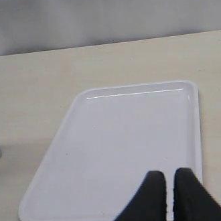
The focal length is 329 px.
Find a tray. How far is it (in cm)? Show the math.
Pixel: (123, 143)
Edge pixels: (44, 156), (202, 153)
Span in the image = √((202 − 44)² + (156 − 153)²) = 158 px
Real span ≈ 19.7 cm
Distance = focal length × real span / span in the image = 329 × 19.7 / 158 = 41.0 cm
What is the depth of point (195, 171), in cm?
37.1
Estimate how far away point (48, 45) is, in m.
0.740
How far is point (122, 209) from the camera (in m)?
0.347
